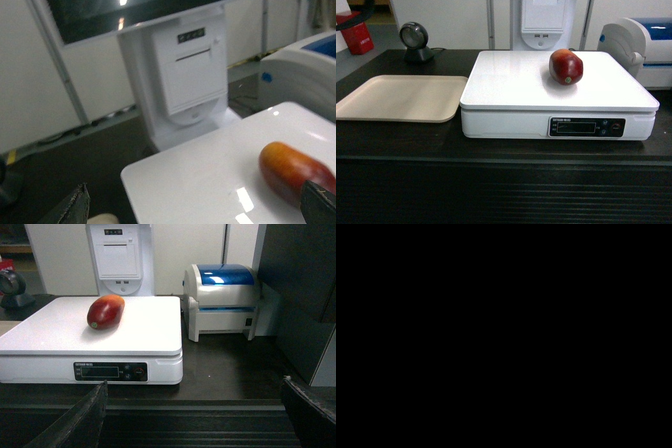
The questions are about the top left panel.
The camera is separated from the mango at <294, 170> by 12 inches.
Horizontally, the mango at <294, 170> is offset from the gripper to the right.
